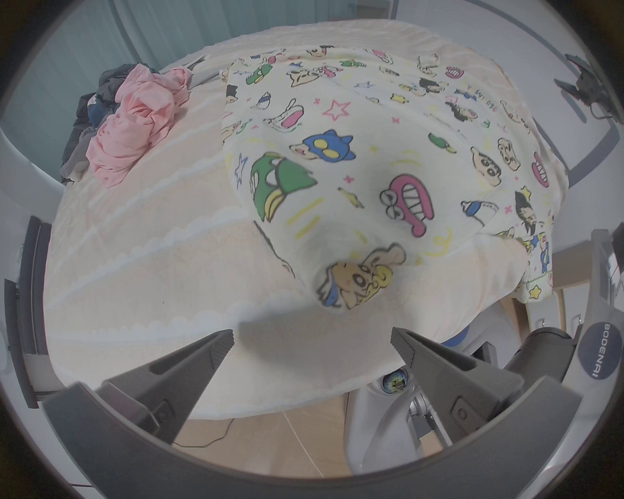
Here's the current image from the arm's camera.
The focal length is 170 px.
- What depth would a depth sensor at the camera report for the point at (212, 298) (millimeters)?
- about 111 mm
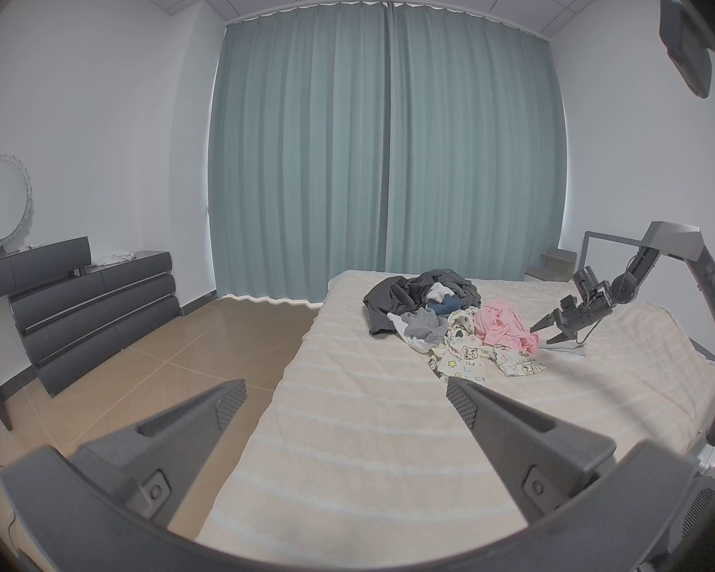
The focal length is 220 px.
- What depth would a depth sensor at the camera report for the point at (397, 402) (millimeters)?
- about 424 mm
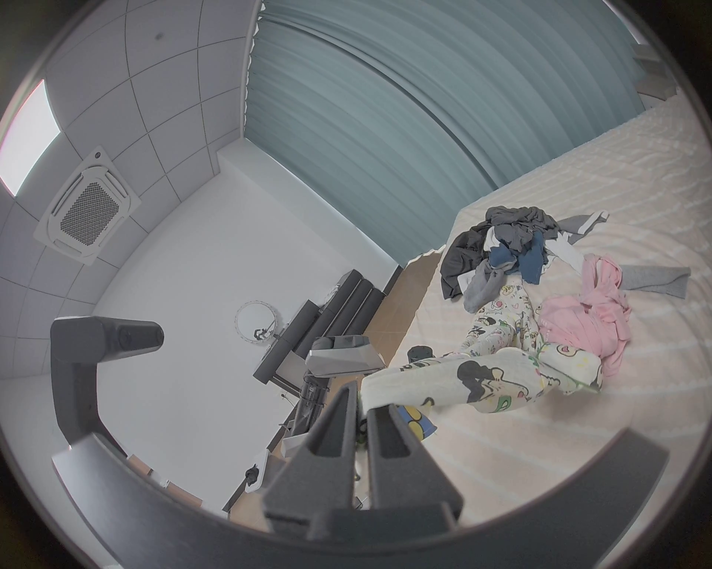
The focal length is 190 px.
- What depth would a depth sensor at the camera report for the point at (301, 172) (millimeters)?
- about 2122 mm
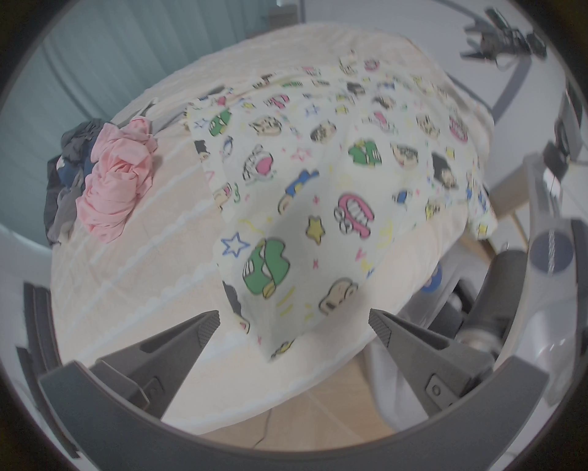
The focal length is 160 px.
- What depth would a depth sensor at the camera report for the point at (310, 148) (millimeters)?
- about 183 mm
